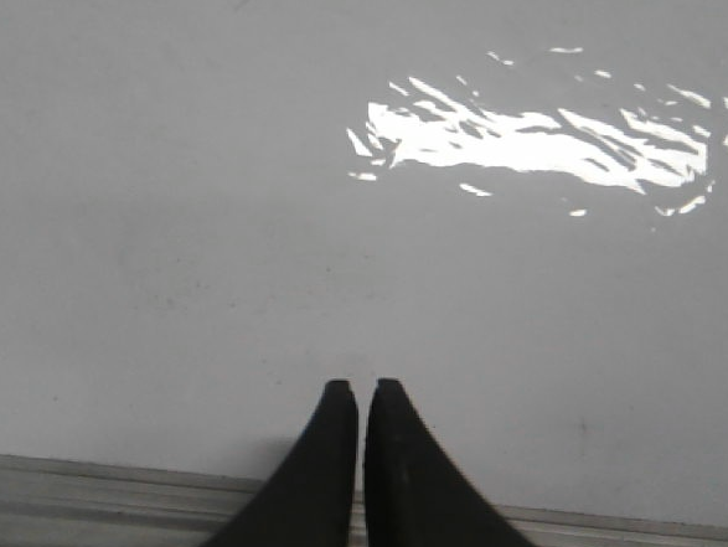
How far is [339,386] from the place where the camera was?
10.9cm

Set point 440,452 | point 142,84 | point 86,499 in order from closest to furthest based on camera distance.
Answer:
point 440,452
point 86,499
point 142,84

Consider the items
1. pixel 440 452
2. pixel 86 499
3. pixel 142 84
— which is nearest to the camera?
pixel 440 452

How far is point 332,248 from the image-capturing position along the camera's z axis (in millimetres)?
159

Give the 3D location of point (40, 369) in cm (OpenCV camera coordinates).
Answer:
(-7.8, 2.3, 15.0)

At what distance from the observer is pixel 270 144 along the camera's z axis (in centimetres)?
16.2

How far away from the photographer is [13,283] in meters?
0.153

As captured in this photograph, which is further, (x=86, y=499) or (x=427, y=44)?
(x=427, y=44)

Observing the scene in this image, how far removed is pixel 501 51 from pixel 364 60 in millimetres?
39

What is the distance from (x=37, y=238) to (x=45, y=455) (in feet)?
0.172

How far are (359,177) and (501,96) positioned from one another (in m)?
0.046

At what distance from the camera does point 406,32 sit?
16.9cm

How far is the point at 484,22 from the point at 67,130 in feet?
0.382

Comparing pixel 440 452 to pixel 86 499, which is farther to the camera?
pixel 86 499

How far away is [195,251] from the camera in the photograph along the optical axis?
15.7 cm

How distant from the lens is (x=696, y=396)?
0.159 meters

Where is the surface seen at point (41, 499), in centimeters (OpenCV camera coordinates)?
(-7.1, 5.0, 13.9)

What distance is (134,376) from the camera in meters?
0.151

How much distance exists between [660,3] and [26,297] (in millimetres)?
190

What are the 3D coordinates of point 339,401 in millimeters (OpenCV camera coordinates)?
(-4, 21, 102)

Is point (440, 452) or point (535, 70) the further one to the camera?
point (535, 70)

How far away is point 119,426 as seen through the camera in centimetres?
15.0

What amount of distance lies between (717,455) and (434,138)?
0.356ft
